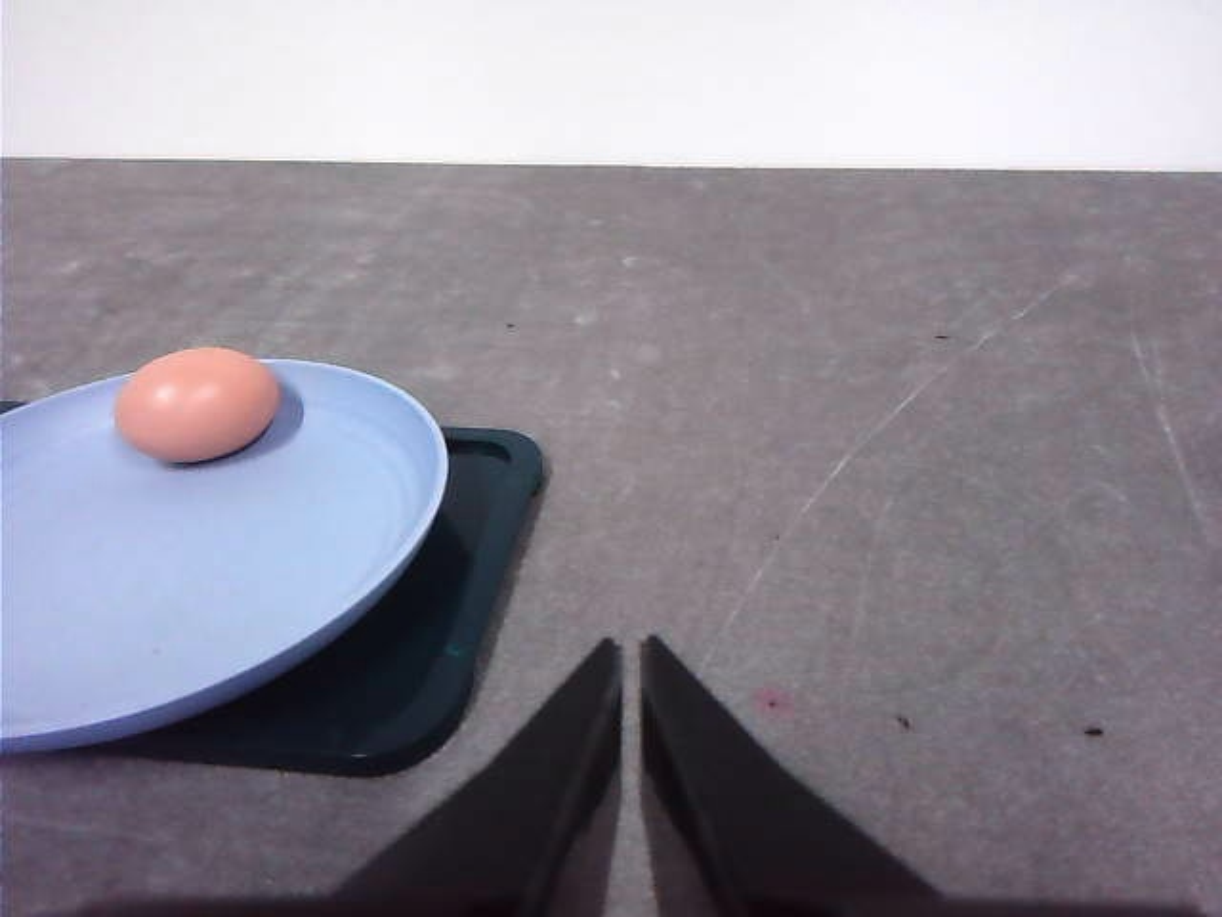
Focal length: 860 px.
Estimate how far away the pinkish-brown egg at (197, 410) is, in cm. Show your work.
Actual span ~ 4.6 cm
Edge pixels: (197, 348), (197, 463)
Apparent span = 463 - 348 = 115 px
Distance from the camera = focal length * actual span / apparent span = 860 * 4.6 / 115 = 34.4 cm
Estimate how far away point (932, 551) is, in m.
0.31
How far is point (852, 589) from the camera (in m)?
0.30
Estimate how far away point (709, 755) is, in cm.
8.8
